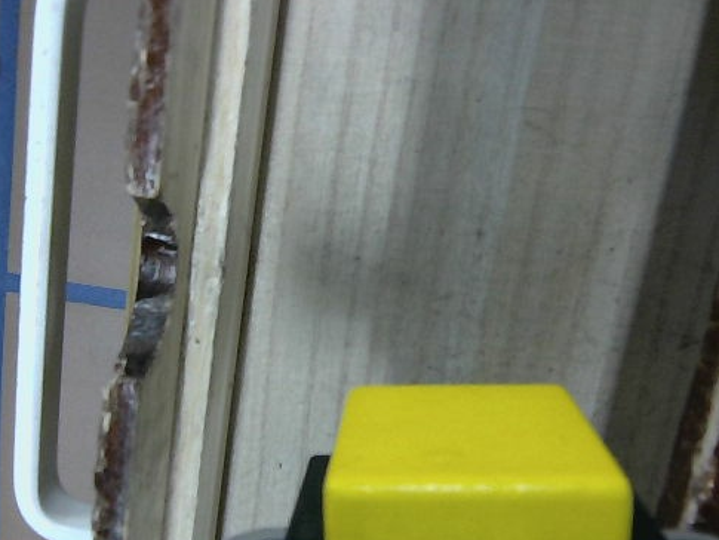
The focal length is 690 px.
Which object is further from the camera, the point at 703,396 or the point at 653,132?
the point at 653,132

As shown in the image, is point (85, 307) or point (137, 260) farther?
point (85, 307)

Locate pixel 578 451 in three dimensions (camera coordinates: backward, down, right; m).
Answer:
(-0.120, 0.032, 0.039)

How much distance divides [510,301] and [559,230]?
1.08 inches

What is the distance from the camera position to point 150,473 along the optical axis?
0.18m

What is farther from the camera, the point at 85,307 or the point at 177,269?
the point at 85,307

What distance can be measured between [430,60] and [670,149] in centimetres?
7.8

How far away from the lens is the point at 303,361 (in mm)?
227

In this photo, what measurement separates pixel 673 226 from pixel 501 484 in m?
0.14

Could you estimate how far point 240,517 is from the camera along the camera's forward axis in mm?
240

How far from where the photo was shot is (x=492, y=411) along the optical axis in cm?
13.7

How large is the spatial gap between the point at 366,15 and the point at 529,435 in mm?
134

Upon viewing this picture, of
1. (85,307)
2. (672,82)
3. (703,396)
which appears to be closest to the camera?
(703,396)

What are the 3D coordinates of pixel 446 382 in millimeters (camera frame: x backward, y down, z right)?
(-226, 37, 29)

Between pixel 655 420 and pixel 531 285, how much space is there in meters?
0.06

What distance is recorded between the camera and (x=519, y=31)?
20.1cm

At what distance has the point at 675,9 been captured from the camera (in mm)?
198

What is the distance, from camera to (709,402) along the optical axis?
0.456 ft

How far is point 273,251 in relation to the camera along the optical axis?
0.22 metres

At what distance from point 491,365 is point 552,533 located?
115 mm

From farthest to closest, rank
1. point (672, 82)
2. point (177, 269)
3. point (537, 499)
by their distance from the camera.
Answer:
point (672, 82)
point (177, 269)
point (537, 499)

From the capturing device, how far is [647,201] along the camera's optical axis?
210mm

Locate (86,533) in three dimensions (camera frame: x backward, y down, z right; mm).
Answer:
(-200, 75, -78)
